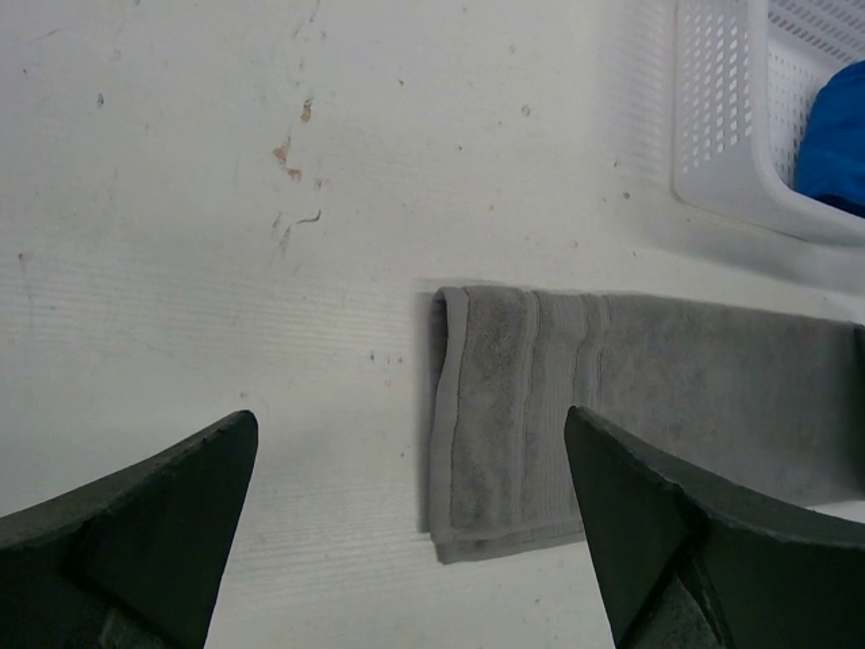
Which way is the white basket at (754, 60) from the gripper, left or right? right
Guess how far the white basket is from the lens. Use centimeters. roughly 34.4cm
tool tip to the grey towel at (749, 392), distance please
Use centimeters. roughly 43.1cm
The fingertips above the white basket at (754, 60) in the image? no
